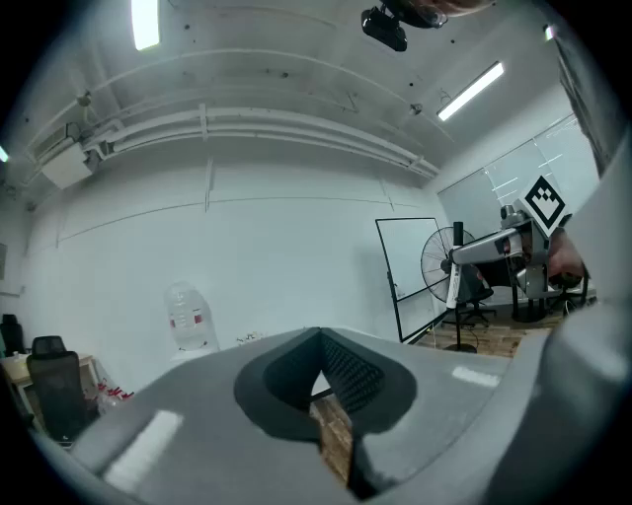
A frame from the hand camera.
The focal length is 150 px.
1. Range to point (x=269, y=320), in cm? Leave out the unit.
118.9
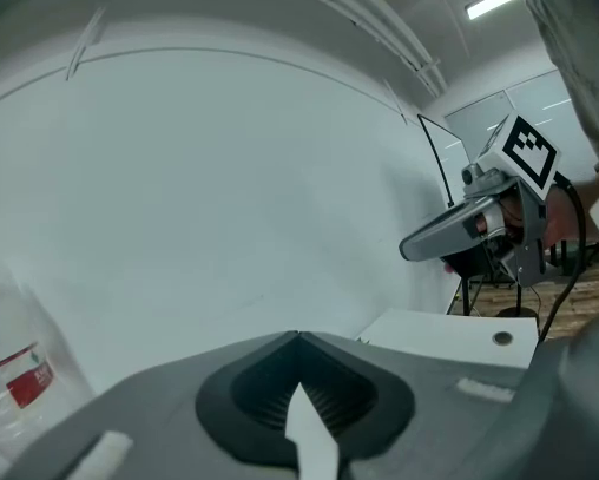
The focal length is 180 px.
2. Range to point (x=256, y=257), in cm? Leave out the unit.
52.3
